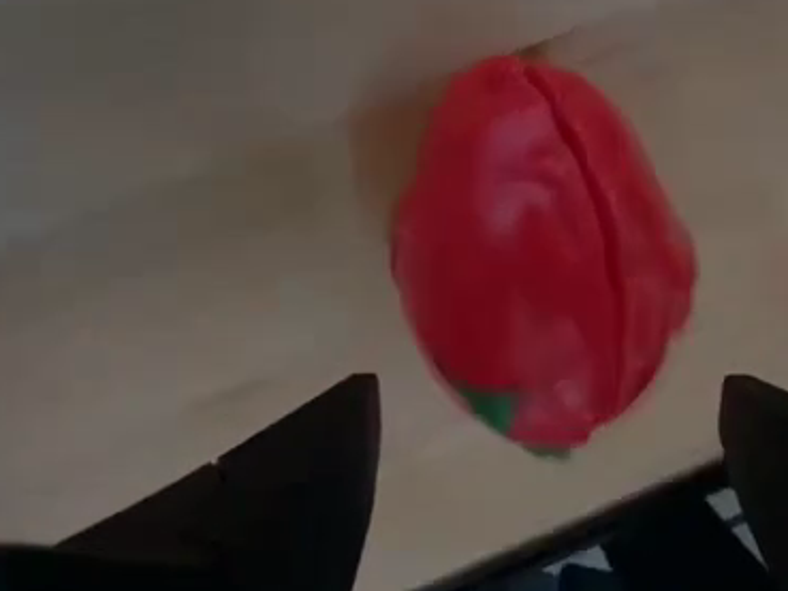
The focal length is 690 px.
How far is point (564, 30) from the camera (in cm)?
11.9
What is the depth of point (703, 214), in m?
0.16
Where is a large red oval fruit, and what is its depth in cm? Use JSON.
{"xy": [543, 267], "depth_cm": 9.3}
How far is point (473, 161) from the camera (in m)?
0.09
